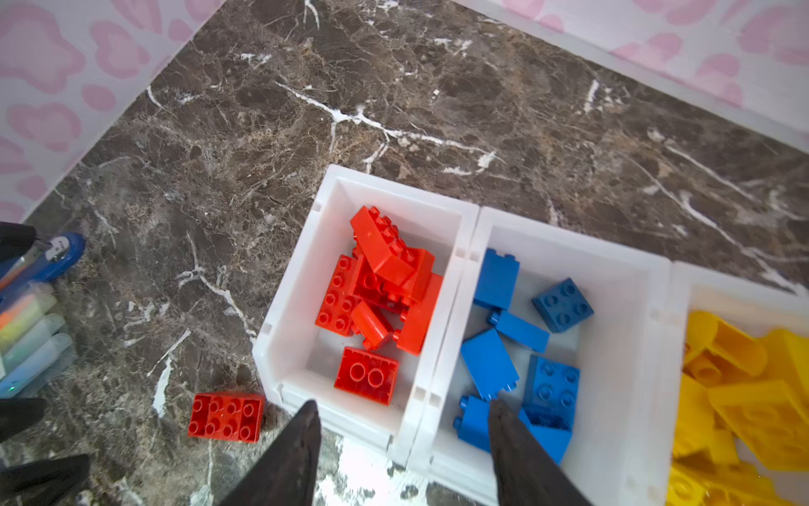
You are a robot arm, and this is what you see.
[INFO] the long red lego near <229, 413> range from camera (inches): 9
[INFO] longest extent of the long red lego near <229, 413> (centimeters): 6
